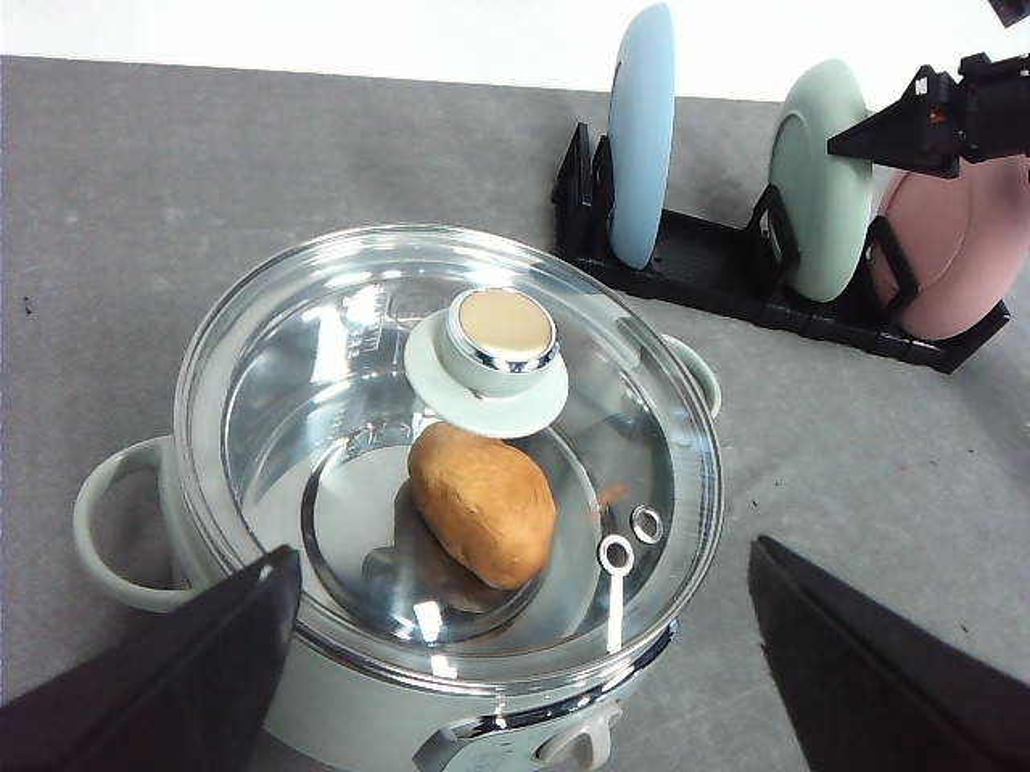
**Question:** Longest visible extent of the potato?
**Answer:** 0.088 m

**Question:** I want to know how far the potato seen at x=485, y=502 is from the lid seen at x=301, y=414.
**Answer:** 0.110 m

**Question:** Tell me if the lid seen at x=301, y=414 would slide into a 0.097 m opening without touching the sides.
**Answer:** no

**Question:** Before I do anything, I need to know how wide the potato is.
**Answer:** 0.061 m

